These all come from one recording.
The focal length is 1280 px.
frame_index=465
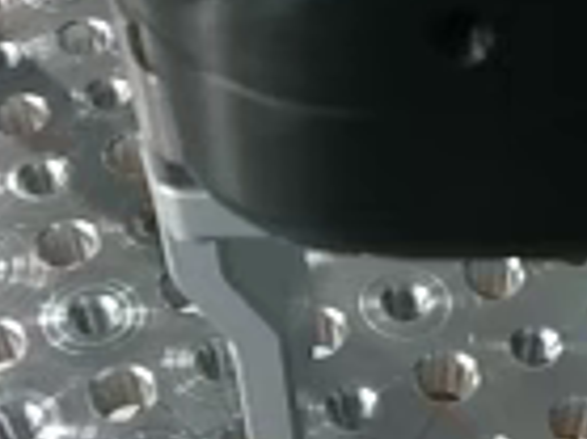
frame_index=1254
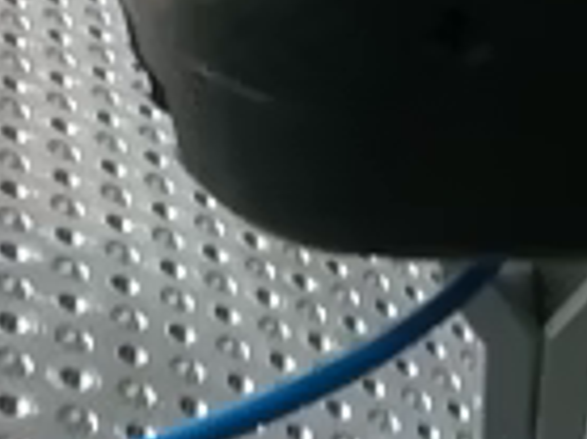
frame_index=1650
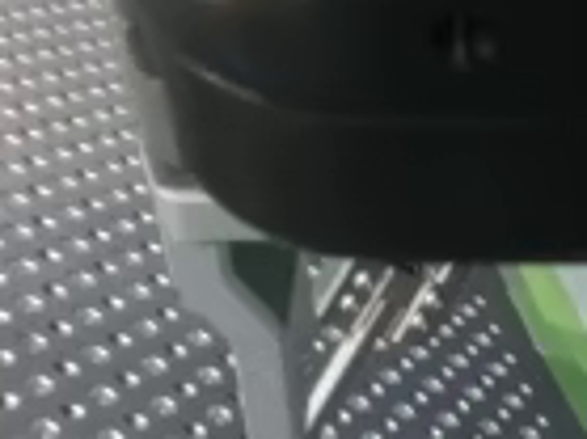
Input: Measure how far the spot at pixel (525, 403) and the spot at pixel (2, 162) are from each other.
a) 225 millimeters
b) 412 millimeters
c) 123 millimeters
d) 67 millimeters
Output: a)
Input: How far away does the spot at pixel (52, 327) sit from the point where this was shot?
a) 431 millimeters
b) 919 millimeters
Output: a)
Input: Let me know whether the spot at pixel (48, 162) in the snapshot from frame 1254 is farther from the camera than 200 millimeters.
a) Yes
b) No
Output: a)
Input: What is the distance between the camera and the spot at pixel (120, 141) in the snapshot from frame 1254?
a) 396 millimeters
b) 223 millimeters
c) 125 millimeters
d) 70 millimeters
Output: a)
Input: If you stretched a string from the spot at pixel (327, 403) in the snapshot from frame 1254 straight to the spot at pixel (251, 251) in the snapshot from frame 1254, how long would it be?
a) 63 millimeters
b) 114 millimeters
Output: a)
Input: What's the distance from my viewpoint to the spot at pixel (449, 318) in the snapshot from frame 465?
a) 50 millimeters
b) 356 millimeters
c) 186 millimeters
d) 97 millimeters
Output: c)
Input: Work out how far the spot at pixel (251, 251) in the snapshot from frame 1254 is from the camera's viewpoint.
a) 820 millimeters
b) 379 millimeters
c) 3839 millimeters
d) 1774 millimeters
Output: b)
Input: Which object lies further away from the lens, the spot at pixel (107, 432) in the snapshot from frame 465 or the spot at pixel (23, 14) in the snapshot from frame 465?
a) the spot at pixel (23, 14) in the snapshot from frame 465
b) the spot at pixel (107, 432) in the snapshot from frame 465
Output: a)
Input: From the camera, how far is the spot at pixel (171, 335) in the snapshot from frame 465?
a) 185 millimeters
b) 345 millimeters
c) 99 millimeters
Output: a)
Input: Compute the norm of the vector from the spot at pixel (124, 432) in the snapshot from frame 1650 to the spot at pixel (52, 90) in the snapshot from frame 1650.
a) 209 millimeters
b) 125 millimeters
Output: a)
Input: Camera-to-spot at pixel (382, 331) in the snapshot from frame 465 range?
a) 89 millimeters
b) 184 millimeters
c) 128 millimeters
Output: b)
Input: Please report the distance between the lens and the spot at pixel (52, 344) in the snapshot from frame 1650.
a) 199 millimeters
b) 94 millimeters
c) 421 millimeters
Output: c)
